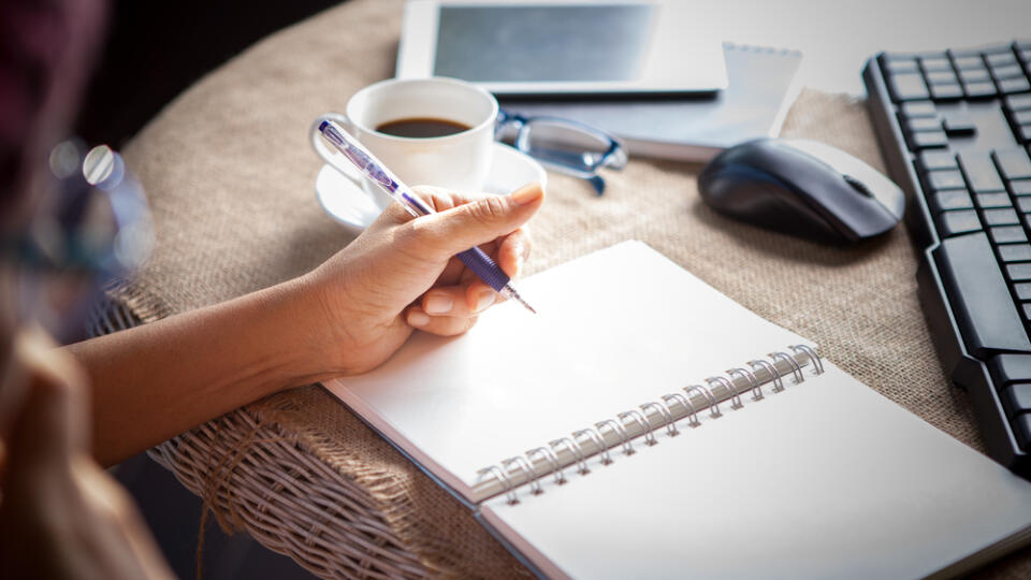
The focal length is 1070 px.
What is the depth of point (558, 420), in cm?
45.5
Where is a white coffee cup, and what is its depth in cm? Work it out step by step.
Pixel: (418, 153)
Edges: (310, 133), (493, 133)
Size in the image = 493 - 310 = 183 px
Physical size ≈ 9.8 cm
Distance = focal length * physical size / size in the image = 1070 * 9.8 / 183 = 57.3 cm
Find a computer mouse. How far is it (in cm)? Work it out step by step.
Pixel: (801, 190)
Edges: (702, 173), (904, 209)
Size in the image = sqrt((904 - 702)^2 + (209 - 173)^2) = 205 px
Physical size ≈ 11.1 cm
Distance = focal length * physical size / size in the image = 1070 * 11.1 / 205 = 57.9 cm
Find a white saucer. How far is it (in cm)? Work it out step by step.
Pixel: (366, 212)
Edges: (319, 203), (542, 169)
Size in the image = sqrt((542 - 319)^2 + (203 - 169)^2) = 226 px
Physical size ≈ 12.6 cm
Distance = focal length * physical size / size in the image = 1070 * 12.6 / 226 = 59.7 cm
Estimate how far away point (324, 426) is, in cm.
46.4
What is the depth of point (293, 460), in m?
0.456
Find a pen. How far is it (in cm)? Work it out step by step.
Pixel: (416, 206)
Edges: (321, 122), (536, 312)
Size in the image = sqrt((536 - 321)^2 + (312 - 122)^2) = 287 px
Physical size ≈ 13.8 cm
Distance = focal length * physical size / size in the image = 1070 * 13.8 / 287 = 51.4 cm
